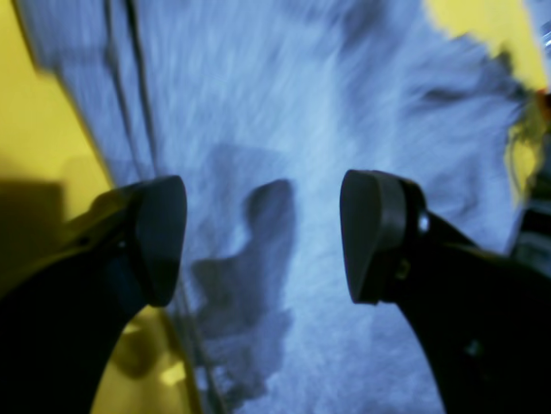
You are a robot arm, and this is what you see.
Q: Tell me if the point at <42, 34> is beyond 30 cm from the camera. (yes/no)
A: No.
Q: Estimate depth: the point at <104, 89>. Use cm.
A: Approximately 12.0 cm.
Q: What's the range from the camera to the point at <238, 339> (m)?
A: Approximately 0.157 m.
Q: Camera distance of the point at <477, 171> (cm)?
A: Approximately 31.4 cm.
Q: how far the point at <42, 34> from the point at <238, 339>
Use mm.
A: Approximately 152 mm.
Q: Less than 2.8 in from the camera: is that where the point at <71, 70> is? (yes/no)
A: No.
